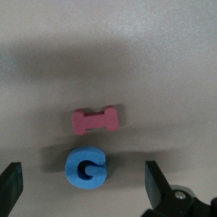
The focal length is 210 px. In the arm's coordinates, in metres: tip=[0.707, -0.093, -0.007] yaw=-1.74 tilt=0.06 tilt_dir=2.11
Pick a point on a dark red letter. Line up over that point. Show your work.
Dark red letter: at (95, 120)
Spot straight below the gripper: (83, 164)
Gap right in the image: about 0.010 m
Gap up in the image: about 0.038 m
Image right, in the arm's axes = (cos(yaw), sin(yaw)) = (cos(-1.74), sin(-1.74)) = (-0.168, -0.986)
Image up, in the arm's axes = (-sin(yaw), cos(yaw)) = (0.986, -0.168)
Move = gap right * image right + gap up * image up = 0.010 * (-0.168, -0.986) + 0.038 * (0.986, -0.168) = (0.036, -0.016) m
New position = tip + move = (0.707, -0.093) + (0.036, -0.016) = (0.743, -0.109) m
Length of the move = sqrt(0.036^2 + (-0.016)^2) = 0.039 m
Lined up before moving (within 0.02 m)? 0.039 >= 0.02, so no
